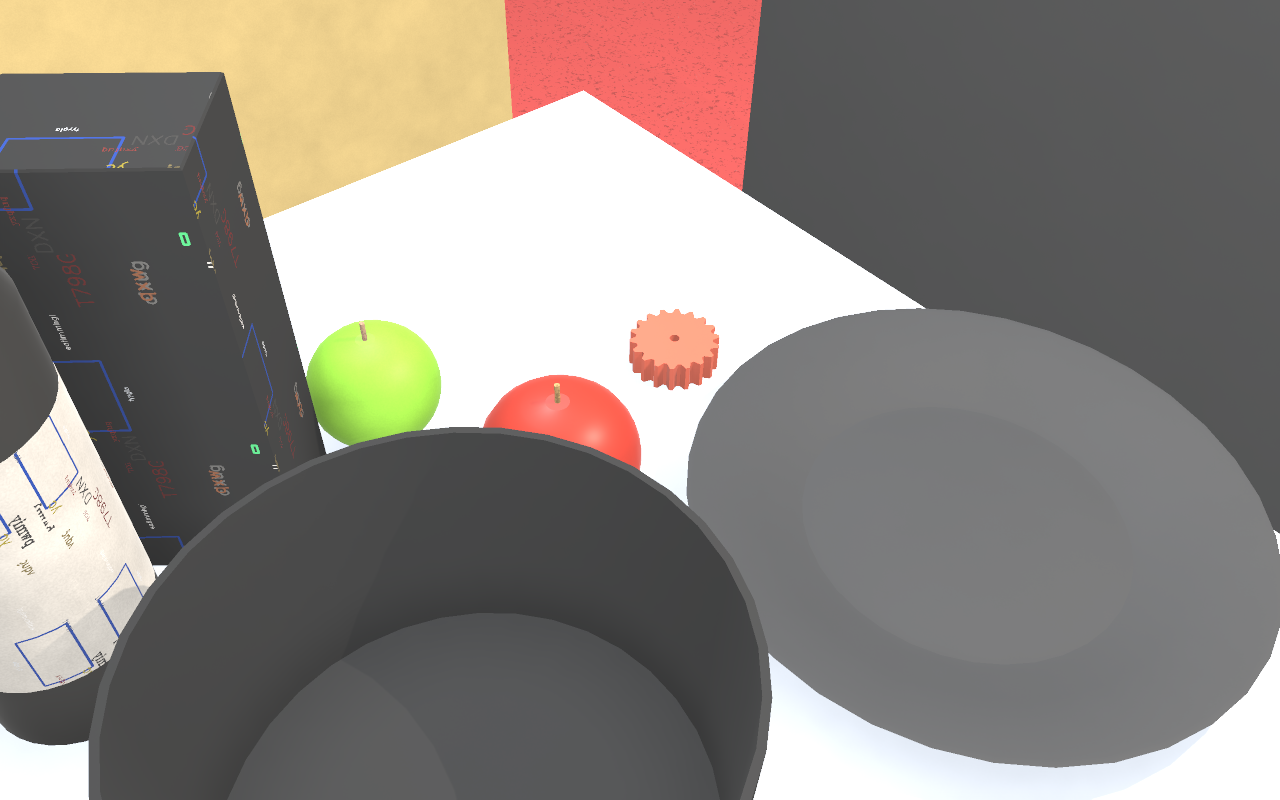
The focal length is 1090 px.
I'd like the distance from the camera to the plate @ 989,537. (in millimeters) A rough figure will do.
510mm.
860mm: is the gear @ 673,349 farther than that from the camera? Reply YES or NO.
NO.
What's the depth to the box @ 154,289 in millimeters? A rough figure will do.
383mm.
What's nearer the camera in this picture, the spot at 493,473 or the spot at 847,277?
The spot at 493,473.
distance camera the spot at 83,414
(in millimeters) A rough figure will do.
423mm.
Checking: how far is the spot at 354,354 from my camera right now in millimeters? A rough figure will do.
509mm.
